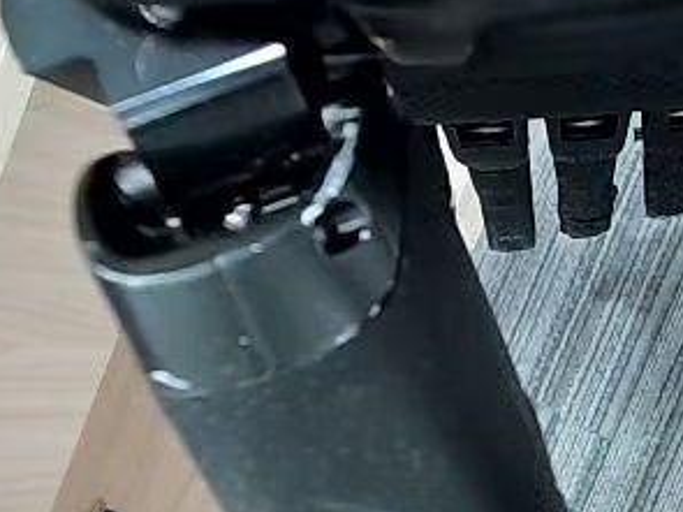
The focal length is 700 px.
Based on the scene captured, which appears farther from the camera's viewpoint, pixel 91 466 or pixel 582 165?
pixel 91 466

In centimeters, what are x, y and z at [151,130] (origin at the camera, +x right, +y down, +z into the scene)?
(-1.7, -1.1, 7.0)

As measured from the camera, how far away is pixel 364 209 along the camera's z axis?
0.229 feet

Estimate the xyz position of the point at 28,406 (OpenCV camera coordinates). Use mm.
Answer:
(-307, 153, 796)

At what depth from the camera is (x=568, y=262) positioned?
0.641 meters

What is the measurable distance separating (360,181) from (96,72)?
2.5 cm

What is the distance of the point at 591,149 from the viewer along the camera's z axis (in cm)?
11.3

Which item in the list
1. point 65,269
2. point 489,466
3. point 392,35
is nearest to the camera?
point 392,35

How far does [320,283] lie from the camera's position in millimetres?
69

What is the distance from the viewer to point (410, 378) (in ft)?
0.247

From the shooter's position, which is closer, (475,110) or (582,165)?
(475,110)

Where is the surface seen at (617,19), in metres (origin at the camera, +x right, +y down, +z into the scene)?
(0.023, -0.020, 0.058)

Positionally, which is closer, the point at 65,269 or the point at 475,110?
the point at 475,110

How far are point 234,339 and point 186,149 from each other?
0.73 inches

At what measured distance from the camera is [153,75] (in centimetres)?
6.9

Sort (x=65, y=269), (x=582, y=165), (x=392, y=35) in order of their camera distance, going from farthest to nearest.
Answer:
1. (x=65, y=269)
2. (x=582, y=165)
3. (x=392, y=35)

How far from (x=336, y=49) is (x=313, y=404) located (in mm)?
35

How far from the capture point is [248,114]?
6.8 cm

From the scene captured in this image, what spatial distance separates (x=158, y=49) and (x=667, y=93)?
0.166ft

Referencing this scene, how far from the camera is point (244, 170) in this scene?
0.073 metres

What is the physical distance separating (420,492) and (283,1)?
0.175 feet

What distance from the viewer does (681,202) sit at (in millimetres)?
134

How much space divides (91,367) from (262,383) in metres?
0.807
